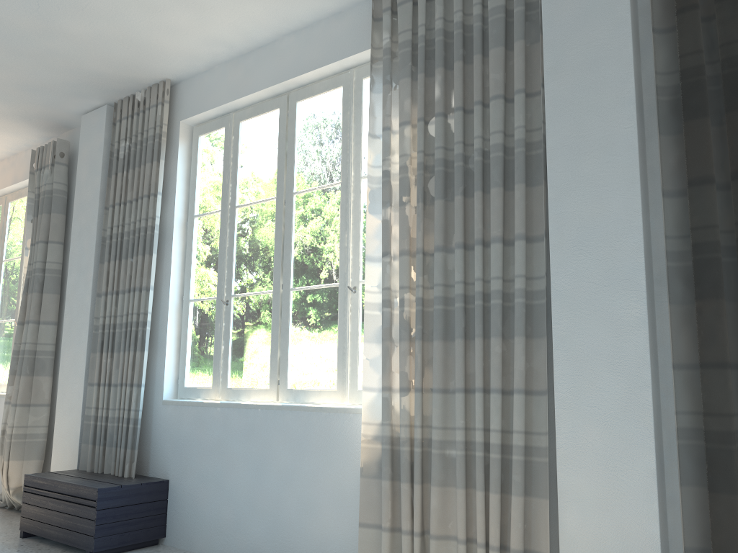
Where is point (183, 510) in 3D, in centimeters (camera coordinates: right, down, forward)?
(-118, 143, 406)

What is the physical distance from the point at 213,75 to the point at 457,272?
2555 mm

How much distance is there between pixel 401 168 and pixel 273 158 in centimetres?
121

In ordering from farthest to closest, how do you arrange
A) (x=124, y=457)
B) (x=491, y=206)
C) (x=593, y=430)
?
(x=124, y=457) > (x=491, y=206) > (x=593, y=430)

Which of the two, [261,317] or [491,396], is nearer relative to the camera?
[491,396]

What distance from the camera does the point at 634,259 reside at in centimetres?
247

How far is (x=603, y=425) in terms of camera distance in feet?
8.07

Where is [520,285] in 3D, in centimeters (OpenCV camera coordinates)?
(65, 0, 275)

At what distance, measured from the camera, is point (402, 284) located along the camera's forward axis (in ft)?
10.3

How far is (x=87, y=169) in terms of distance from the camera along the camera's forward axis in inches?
202

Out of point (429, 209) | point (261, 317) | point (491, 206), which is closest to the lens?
point (491, 206)

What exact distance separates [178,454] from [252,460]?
70 cm

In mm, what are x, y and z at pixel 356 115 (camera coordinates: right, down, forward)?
(-74, -991, 3745)

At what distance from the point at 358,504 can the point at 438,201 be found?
1579 mm

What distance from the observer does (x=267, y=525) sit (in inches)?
142

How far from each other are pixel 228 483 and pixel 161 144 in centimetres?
241

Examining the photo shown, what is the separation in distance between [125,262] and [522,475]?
3300mm

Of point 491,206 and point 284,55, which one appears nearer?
point 491,206

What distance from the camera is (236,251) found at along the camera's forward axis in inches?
167

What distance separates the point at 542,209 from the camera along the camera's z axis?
2.81 m

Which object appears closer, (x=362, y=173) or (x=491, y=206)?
(x=491, y=206)

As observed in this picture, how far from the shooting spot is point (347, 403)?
11.5 ft

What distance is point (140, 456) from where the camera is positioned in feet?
14.4
